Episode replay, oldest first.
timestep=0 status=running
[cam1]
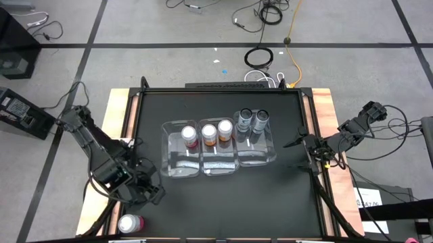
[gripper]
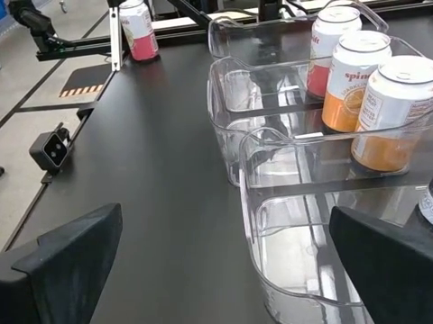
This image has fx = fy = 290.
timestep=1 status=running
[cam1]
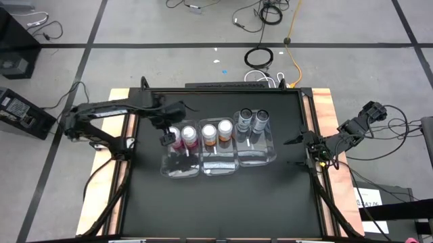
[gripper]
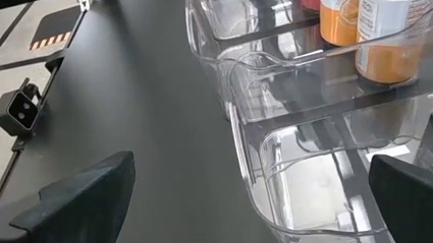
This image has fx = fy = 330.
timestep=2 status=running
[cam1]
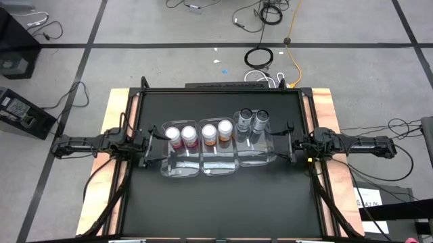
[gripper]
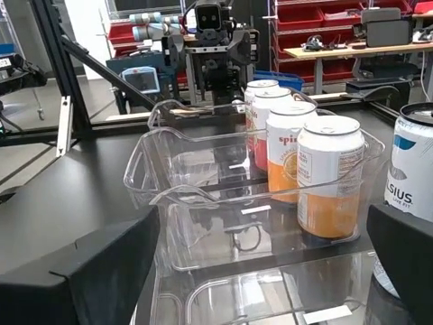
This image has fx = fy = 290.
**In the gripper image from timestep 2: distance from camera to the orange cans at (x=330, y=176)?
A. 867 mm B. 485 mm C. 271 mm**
C. 271 mm

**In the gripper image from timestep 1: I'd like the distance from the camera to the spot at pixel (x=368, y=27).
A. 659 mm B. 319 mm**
B. 319 mm

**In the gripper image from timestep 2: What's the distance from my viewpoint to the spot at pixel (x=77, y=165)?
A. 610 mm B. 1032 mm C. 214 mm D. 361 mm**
A. 610 mm

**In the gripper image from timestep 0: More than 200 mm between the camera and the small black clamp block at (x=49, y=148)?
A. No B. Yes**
B. Yes

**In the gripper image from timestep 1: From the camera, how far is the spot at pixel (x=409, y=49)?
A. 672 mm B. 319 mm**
B. 319 mm

